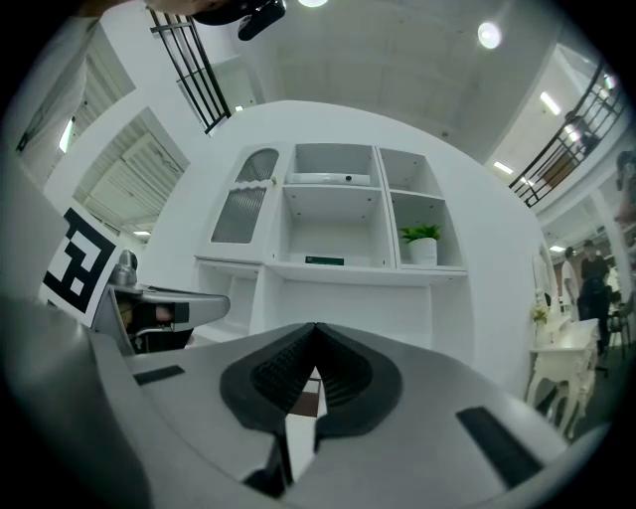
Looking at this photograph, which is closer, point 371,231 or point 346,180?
point 346,180

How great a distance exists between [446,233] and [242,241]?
753 mm

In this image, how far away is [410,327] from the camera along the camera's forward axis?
21.82 inches

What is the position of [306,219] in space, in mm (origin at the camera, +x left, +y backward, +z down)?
(64, -756, -171)

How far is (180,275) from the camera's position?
709mm

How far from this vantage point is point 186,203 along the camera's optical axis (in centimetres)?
93.2

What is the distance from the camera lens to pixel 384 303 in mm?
602

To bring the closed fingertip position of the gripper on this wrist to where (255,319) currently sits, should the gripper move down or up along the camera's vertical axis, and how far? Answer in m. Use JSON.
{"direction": "down", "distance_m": 0.139}

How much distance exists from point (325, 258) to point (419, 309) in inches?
19.15

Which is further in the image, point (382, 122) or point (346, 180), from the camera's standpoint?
point (382, 122)

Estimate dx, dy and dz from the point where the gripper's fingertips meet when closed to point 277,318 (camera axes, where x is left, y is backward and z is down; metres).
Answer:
(0.161, -0.465, 0.216)

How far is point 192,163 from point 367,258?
1932 millimetres

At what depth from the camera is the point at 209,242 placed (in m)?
0.474

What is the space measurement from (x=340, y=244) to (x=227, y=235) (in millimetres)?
486

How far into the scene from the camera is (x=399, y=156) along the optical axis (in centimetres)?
63.8

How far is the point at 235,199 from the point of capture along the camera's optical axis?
54.4cm

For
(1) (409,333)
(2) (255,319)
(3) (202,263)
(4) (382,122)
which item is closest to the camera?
(2) (255,319)

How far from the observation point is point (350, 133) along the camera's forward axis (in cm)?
110.8

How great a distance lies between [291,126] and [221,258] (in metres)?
1.495

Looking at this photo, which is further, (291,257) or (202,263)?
(291,257)

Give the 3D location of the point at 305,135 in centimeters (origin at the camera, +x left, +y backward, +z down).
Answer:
(11.8, -112.2, -102.8)

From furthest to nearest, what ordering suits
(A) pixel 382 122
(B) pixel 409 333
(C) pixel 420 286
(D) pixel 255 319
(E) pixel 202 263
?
(A) pixel 382 122, (C) pixel 420 286, (B) pixel 409 333, (E) pixel 202 263, (D) pixel 255 319

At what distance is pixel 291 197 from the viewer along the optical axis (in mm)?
611

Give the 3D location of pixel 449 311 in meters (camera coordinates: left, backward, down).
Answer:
(-0.507, -0.452, 0.229)

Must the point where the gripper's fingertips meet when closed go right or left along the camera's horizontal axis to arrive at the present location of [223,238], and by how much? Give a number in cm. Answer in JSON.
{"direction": "left", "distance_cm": 33.5}

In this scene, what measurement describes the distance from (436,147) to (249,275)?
1840 millimetres

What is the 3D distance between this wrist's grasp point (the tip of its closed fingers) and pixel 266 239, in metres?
0.400
